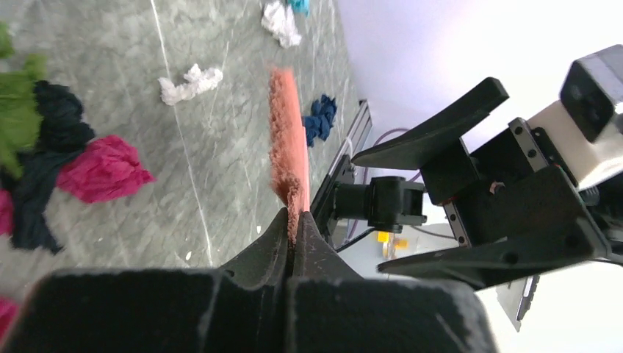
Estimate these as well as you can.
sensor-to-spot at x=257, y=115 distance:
37.0 cm
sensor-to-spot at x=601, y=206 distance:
23.5 cm
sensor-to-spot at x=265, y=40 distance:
38.1 cm
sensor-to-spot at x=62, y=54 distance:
19.2 cm
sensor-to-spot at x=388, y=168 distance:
27.5 cm
